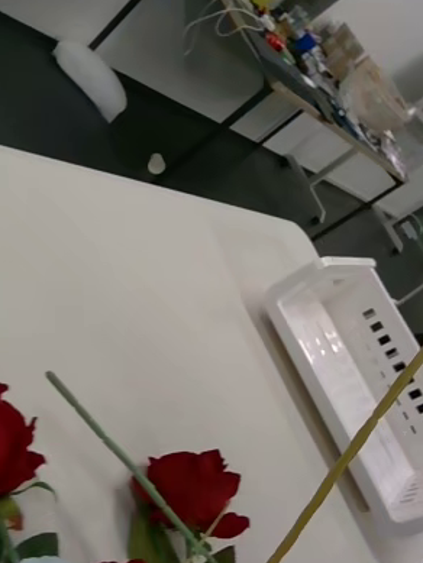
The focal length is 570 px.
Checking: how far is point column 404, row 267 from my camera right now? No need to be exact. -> Around 4.62 metres.
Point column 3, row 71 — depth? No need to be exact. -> Close to 1.97 metres.
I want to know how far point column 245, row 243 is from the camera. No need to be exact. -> I'd say 0.92 metres.
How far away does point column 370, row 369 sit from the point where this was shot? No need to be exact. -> About 0.98 metres from the camera.
